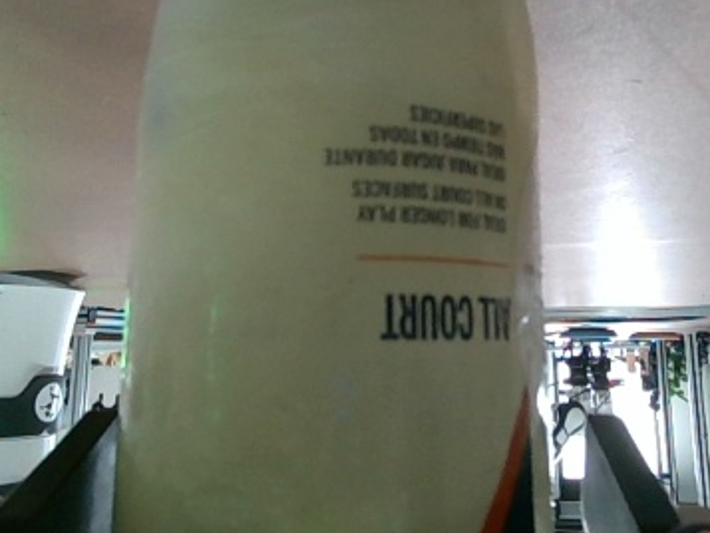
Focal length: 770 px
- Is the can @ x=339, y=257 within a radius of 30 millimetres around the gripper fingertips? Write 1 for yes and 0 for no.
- 0
